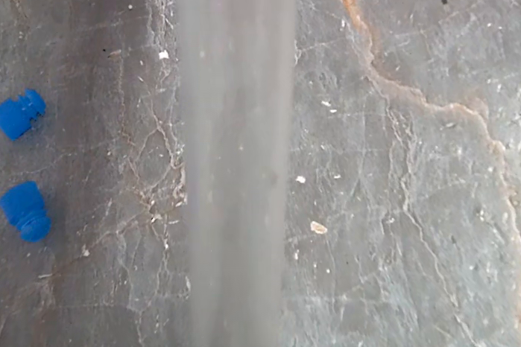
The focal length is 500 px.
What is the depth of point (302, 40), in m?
0.22
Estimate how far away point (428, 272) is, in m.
0.18
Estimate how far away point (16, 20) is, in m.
0.26
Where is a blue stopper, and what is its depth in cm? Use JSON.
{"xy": [22, 203], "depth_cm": 21.2}
